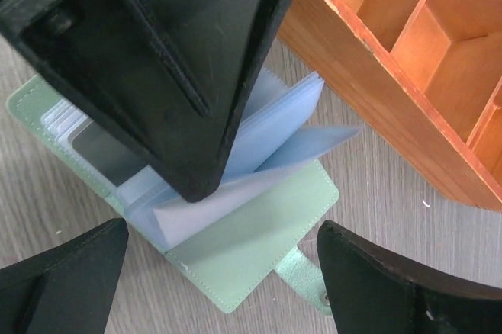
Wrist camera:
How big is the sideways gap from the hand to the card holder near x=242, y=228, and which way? Roughly 1.3 centimetres right.
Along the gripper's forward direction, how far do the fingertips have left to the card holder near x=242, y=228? Approx. 2.5 centimetres.
